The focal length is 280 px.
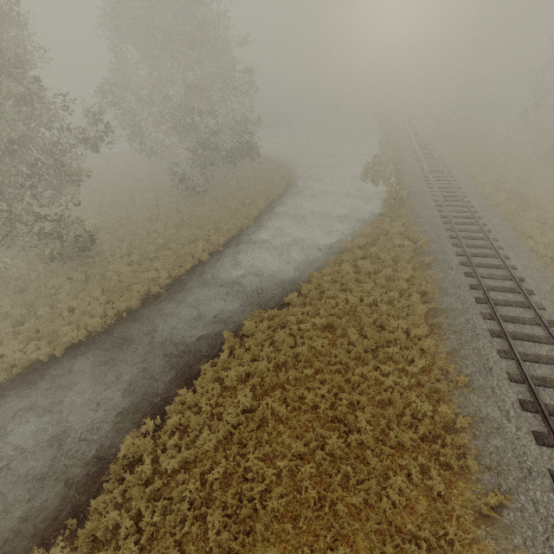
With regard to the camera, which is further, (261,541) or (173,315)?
(173,315)

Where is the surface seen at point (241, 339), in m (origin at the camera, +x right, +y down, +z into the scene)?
(-1.63, 2.85, 12.59)

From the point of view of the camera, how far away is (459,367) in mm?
9961

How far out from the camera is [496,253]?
1501 centimetres

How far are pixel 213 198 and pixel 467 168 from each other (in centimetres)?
2565

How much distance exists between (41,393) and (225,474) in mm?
8629

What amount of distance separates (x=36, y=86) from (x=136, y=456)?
1663 cm

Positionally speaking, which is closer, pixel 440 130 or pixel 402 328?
pixel 402 328

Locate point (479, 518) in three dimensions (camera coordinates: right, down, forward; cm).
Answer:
(501, 597, 684)

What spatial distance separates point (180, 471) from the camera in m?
8.49

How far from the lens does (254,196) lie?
2678 cm

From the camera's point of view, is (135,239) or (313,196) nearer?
(135,239)

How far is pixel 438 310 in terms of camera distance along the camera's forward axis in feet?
40.8

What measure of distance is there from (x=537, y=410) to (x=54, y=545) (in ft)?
46.3

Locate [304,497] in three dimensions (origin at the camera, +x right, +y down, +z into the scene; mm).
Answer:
(760, 6142, 7723)

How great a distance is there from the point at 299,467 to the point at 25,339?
13.8 metres

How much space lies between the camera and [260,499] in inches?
306

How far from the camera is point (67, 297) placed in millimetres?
15727

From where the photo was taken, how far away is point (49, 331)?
13.5 meters

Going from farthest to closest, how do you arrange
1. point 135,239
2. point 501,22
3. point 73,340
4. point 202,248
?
point 501,22 > point 135,239 > point 202,248 > point 73,340

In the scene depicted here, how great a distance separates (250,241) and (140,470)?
48.5ft

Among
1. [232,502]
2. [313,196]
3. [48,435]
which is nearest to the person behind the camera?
[232,502]
